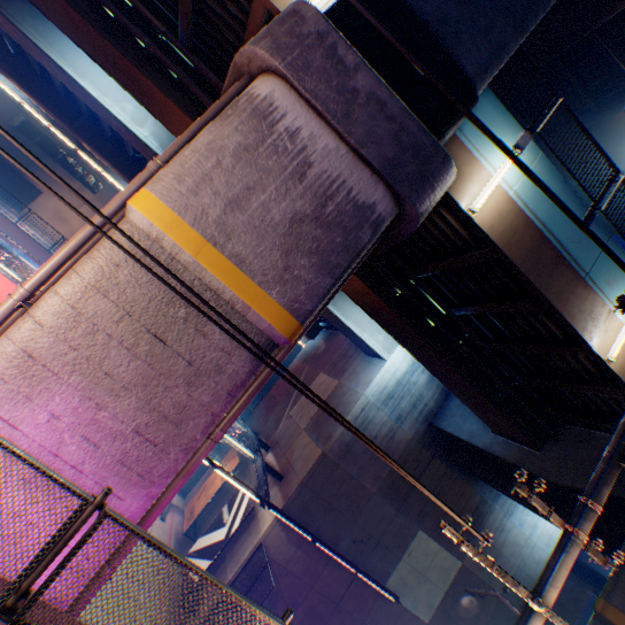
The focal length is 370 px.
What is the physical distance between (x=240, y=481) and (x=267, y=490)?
4.65 ft

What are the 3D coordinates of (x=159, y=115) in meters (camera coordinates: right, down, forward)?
(-4.56, -5.86, 10.51)

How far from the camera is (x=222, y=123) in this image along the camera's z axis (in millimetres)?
5555

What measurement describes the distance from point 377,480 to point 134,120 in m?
18.2

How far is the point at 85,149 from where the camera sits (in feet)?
90.9

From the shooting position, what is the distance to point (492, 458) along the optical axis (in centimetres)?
1489

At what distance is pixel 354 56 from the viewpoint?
6.03 m

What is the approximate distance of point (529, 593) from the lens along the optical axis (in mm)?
4229

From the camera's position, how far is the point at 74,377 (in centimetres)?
501

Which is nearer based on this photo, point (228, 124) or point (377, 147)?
point (228, 124)

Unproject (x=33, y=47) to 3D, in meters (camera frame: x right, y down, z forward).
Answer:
(-10.64, -10.12, 13.31)

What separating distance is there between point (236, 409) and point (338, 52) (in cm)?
633

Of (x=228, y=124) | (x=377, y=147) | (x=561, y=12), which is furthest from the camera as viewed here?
(x=561, y=12)

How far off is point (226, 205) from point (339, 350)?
17561 mm

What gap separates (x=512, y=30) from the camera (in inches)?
284

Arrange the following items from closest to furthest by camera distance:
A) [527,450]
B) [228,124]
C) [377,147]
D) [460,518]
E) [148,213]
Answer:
[460,518] → [148,213] → [228,124] → [377,147] → [527,450]

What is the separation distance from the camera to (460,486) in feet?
60.1

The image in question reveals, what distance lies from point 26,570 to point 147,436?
1.94 metres

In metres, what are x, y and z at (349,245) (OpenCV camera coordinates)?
(0.63, -1.15, 6.16)

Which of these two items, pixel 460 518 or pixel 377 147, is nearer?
pixel 460 518

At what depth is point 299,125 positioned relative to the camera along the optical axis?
584 centimetres

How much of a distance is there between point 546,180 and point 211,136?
7490 mm

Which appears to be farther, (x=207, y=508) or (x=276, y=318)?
(x=207, y=508)
